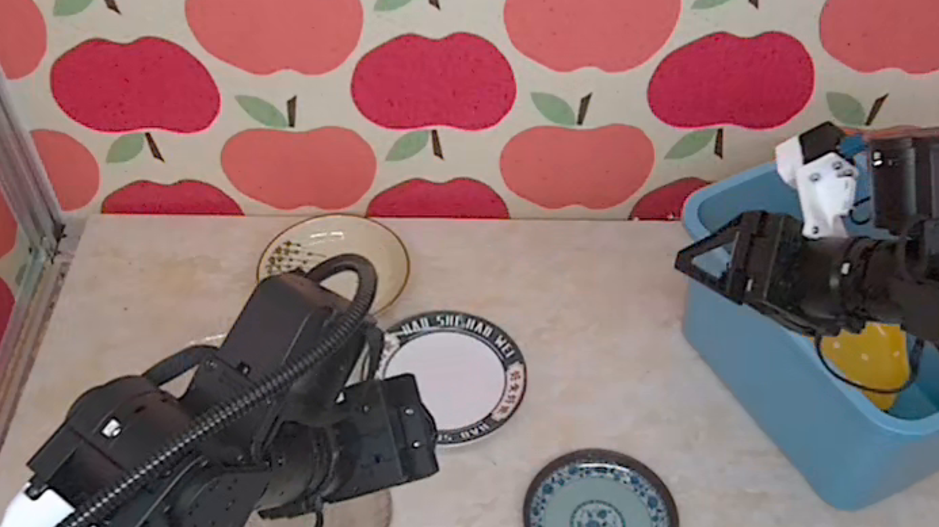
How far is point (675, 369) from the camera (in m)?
1.098
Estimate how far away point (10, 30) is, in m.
1.065
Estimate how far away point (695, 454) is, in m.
1.030
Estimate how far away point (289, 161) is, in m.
1.198
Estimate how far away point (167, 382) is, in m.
0.506
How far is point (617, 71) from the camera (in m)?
1.106
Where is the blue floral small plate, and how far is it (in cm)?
(596, 519), 97.6 cm
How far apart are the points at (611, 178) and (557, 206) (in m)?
0.078
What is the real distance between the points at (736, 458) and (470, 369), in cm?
29.7
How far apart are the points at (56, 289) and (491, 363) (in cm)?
53.8
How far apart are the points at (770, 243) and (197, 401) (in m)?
0.403
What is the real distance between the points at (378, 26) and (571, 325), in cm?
39.8
